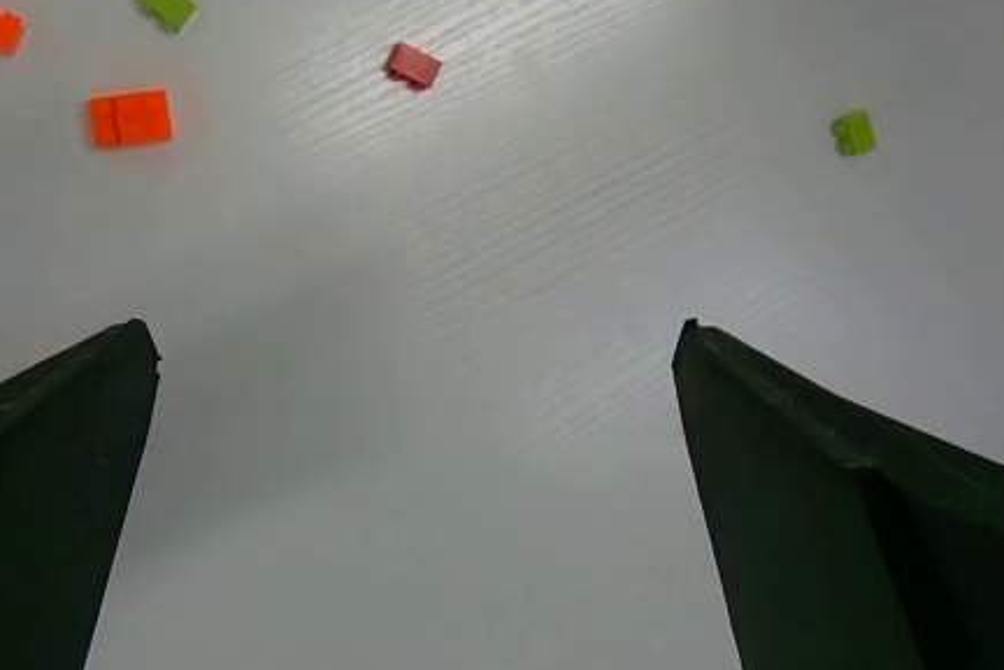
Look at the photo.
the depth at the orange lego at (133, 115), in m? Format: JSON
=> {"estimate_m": 0.284}
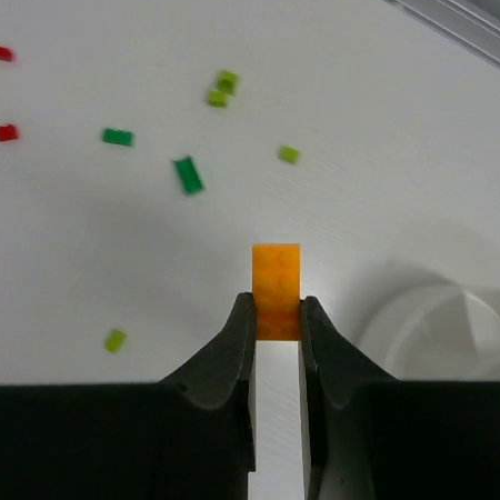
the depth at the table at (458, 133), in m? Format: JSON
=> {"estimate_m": 0.402}
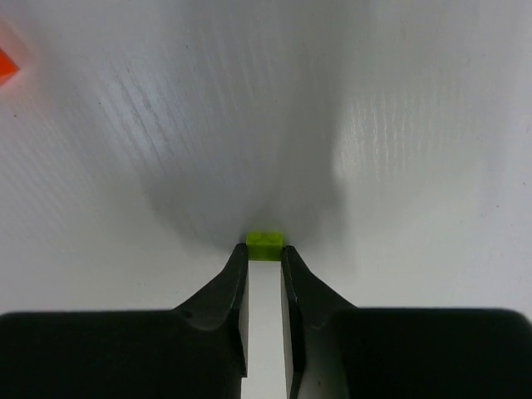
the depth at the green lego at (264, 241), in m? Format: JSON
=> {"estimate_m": 0.140}
